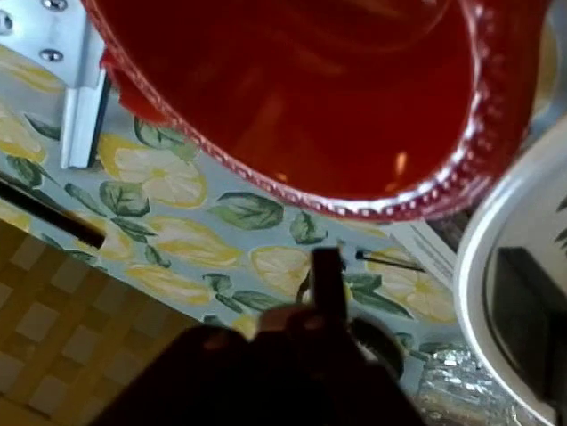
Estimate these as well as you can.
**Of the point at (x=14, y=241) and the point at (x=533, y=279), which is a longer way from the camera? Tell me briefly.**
The point at (x=14, y=241) lies farther out.

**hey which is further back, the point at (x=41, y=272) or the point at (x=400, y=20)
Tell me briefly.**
The point at (x=41, y=272) is further away.

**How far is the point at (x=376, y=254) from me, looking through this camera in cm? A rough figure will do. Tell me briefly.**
36 cm, roughly.

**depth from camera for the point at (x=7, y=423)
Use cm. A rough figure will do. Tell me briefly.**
Somewhere near 73 cm.

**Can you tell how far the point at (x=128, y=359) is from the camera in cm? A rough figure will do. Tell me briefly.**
Roughly 79 cm from the viewpoint.

